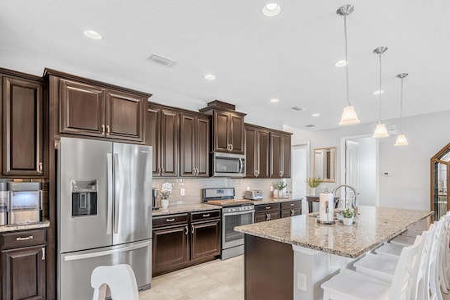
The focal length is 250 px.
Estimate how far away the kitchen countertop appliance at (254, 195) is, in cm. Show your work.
Edge pixels: (244, 195), (262, 195)
Actual span ≈ 38.0 cm
Span in the image = 262 - 244 = 18 px
Depth = focal length × actual span / span in the image = 250 × 38.0 / 18 = 527.8 cm
